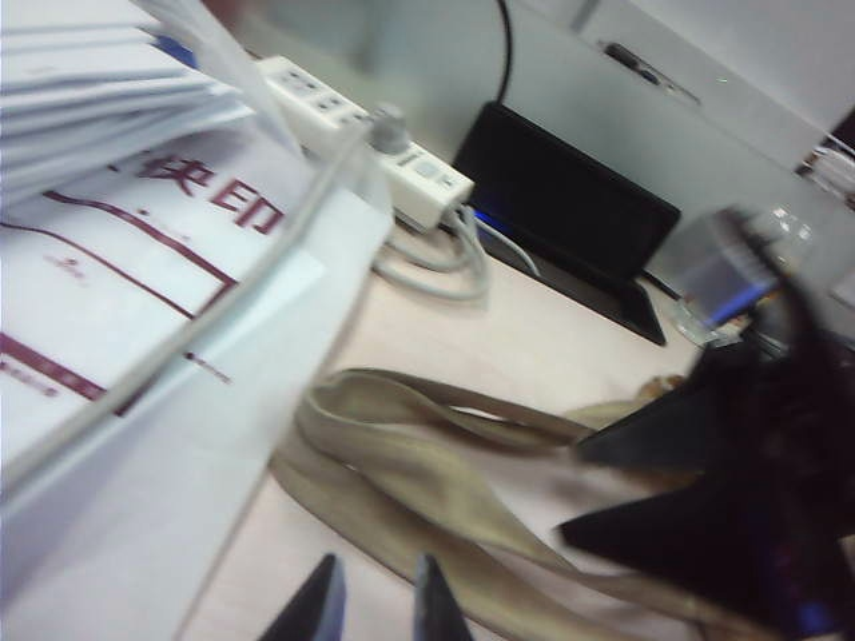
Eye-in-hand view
gripper tip distance to the white power strip located at (425,187)	0.385m.
